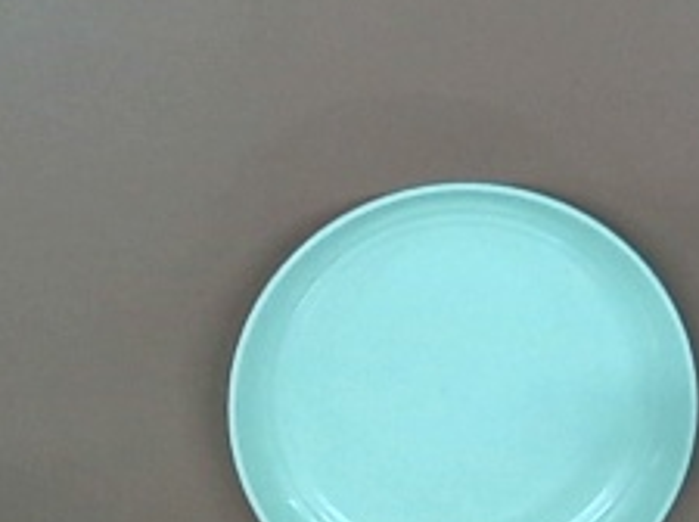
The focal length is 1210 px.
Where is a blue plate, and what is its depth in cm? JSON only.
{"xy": [467, 380], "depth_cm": 52.7}
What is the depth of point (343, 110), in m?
0.504
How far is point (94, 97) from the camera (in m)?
0.498
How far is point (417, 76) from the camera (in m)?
0.502
